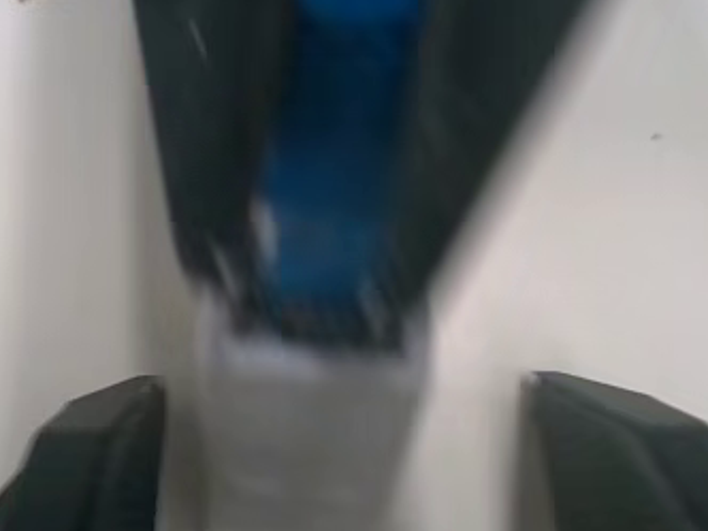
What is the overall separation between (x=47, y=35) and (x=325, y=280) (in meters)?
0.087

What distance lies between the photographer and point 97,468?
0.074 metres

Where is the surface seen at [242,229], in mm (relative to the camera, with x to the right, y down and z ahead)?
(-9, -3, 68)

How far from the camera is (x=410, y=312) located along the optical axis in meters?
0.071

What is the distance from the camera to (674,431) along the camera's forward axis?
7.9 centimetres

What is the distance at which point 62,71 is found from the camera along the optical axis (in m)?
0.130

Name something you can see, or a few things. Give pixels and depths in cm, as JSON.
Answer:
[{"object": "white coupler", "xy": [303, 436], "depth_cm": 7.9}]

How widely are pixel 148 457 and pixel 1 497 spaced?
22 mm

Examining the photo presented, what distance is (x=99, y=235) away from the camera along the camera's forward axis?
0.116 metres

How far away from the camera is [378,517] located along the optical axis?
93 millimetres

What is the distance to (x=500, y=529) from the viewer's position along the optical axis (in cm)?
10.0

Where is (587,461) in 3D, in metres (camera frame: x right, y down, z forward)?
(0.023, 0.019, 0.084)

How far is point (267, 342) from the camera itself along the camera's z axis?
0.072 meters

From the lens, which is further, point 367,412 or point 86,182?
point 86,182

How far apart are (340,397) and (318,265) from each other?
13mm

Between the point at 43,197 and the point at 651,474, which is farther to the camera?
the point at 43,197

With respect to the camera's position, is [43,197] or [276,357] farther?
[43,197]
